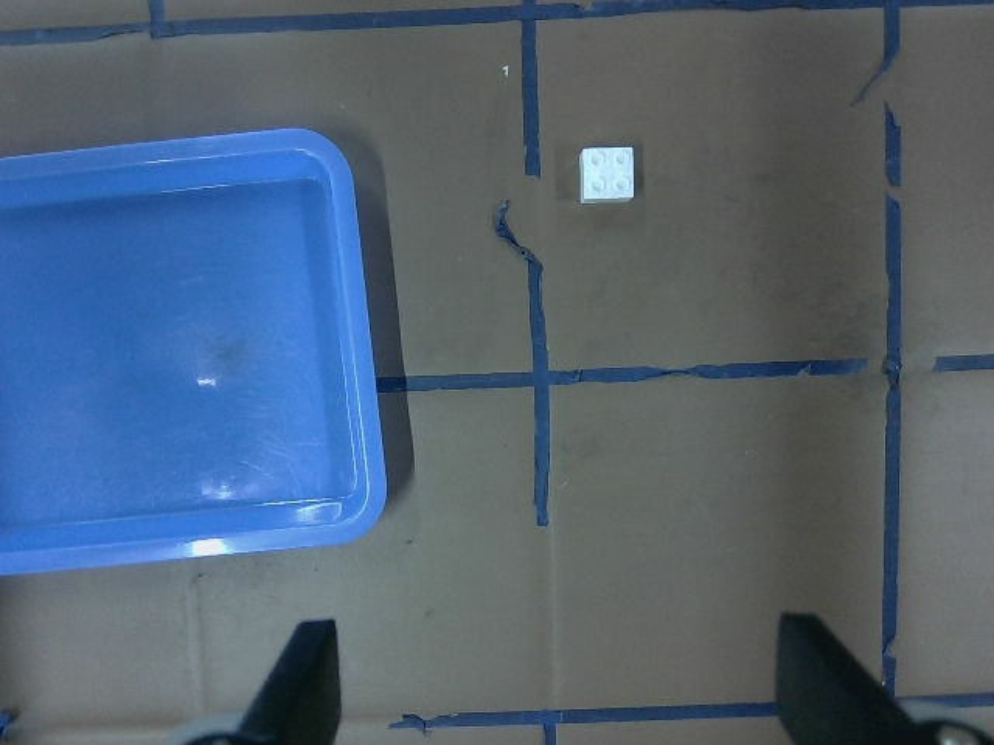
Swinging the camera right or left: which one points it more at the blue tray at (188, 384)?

left

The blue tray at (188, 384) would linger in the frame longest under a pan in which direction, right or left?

left

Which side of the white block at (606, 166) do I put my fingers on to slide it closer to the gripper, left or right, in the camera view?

right

